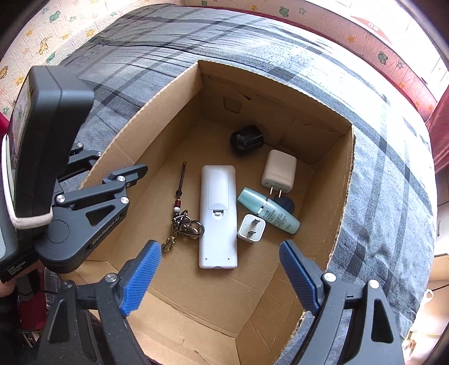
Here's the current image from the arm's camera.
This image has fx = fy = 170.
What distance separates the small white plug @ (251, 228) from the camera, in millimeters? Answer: 191 mm
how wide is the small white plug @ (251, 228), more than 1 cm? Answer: Yes
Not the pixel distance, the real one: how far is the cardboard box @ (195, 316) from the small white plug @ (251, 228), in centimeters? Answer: 13.7 cm
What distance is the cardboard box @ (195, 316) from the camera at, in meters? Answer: 0.183 m
